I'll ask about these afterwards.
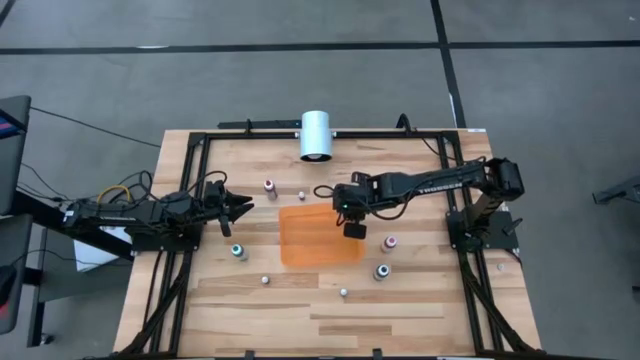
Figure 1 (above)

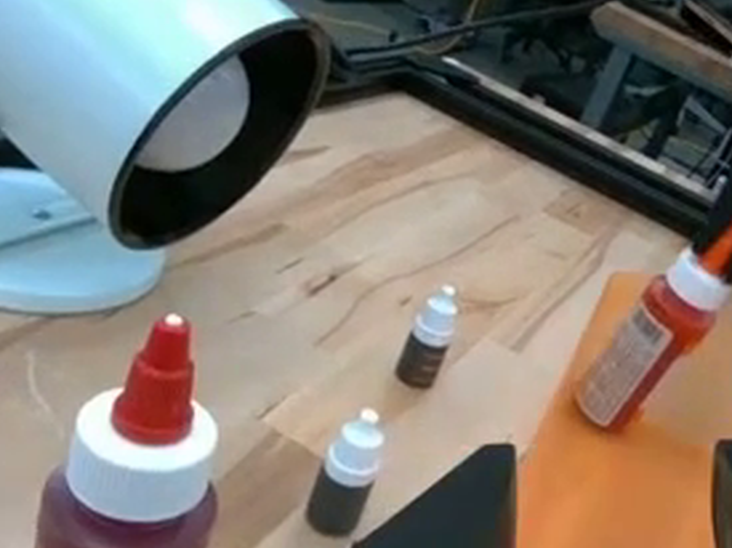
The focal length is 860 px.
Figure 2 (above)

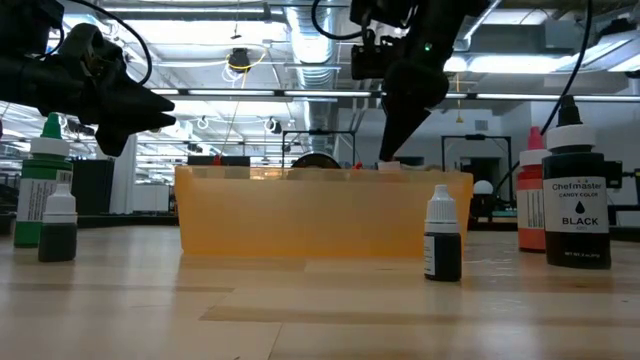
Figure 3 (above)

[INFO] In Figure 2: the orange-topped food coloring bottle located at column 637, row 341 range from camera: 382 mm
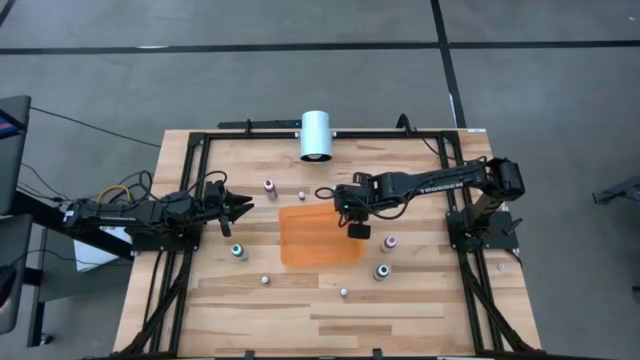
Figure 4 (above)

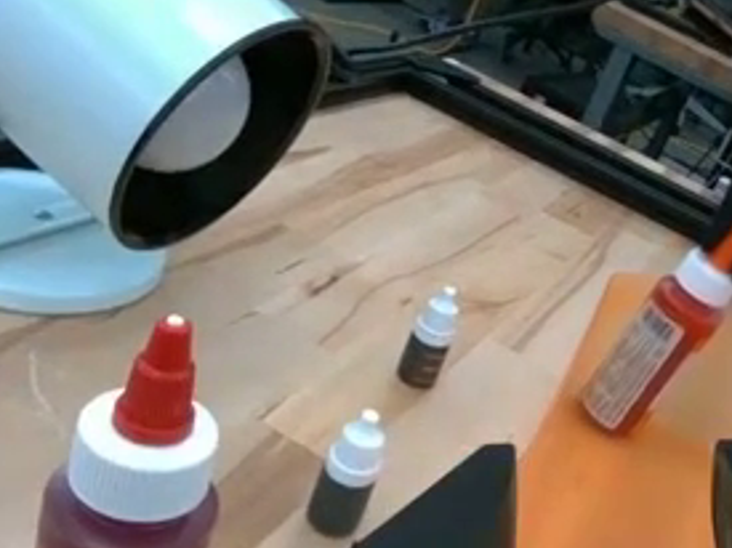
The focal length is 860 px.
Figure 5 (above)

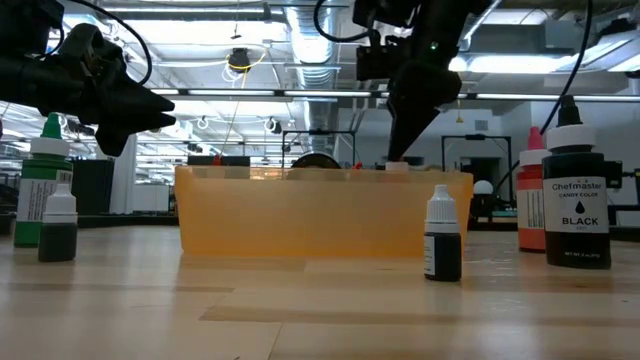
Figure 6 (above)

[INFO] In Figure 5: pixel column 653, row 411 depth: 433 mm
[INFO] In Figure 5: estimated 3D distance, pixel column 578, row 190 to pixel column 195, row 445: 606 mm
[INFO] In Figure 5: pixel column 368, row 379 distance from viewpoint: 395 mm
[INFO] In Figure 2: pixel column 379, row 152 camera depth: 654 mm
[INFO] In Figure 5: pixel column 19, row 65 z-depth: 313 mm
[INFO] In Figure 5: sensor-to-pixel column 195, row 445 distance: 184 mm
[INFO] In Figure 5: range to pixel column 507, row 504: 87 mm
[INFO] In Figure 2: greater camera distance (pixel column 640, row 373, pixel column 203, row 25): Pixel column 640, row 373
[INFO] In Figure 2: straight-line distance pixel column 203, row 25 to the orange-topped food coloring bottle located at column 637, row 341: 222 mm
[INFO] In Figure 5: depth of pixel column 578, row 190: 739 mm
